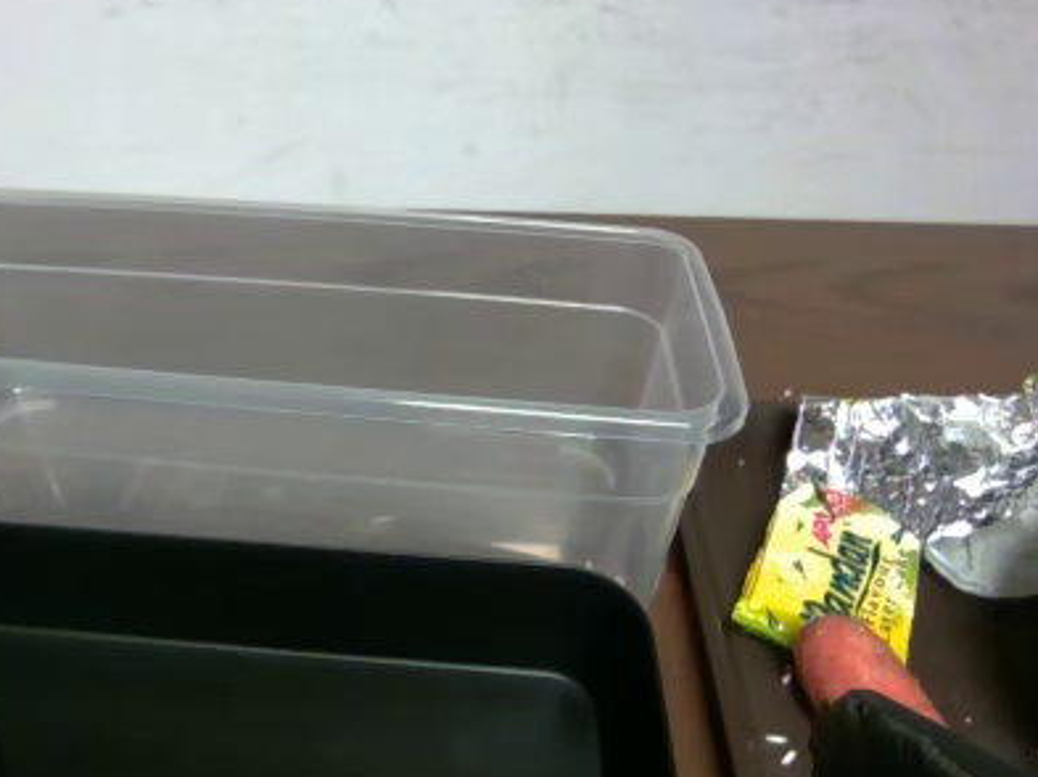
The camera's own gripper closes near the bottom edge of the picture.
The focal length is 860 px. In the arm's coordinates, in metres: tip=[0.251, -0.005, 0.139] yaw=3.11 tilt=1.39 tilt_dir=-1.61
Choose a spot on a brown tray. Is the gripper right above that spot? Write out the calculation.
Brown tray: at (978, 638)
Going straight down, the gripper lands: below the picture
Gap right in the picture ≈ 0.201 m
Gap up in the picture ≈ 0.139 m
Picture right, in the arm's axes = (cos(yaw), sin(yaw)) = (cos(3.11), sin(3.11)) = (-1.000, 0.032)
Picture up, in the arm's axes = (-sin(yaw), cos(yaw)) = (-0.032, -1.000)
Move = gap right × picture right + gap up × picture up = 0.201 × (-1.000, 0.032) + 0.139 × (-0.032, -1.000) = (-0.205, -0.133) m
Goal = tip + move = (0.251, -0.005) + (-0.205, -0.133) = (0.046, -0.138) m
Distance to move = √((-0.205)² + (-0.133)²) = 0.244 m
Lined up (within 0.02 m)? 0.244 ≥ 0.02, so no
